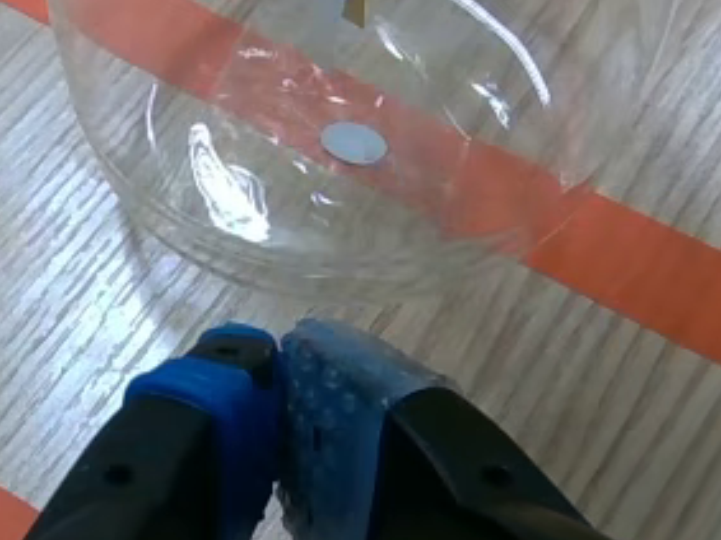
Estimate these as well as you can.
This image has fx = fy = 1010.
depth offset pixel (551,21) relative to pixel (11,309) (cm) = 3.6
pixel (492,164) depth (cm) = 18.7
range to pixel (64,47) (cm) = 20.3
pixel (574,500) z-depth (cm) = 15.3
